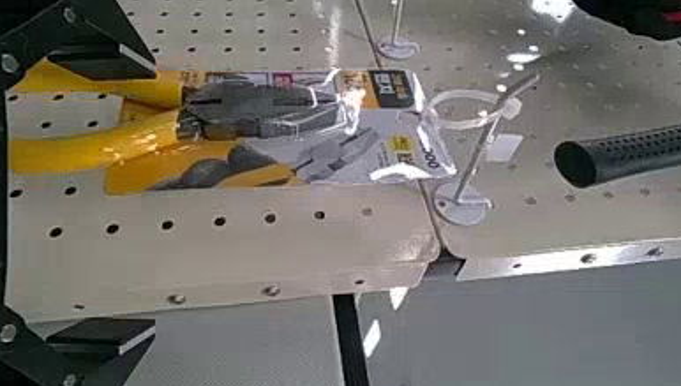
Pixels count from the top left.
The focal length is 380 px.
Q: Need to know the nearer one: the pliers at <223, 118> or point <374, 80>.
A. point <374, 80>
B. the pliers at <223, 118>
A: B
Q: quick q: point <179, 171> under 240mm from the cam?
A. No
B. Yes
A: B
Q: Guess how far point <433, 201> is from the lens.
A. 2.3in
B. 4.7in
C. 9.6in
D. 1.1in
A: C
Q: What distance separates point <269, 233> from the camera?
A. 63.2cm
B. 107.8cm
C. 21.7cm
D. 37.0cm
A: C
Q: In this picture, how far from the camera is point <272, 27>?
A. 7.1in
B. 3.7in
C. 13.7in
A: C
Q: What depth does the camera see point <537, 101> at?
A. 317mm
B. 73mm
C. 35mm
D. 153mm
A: A
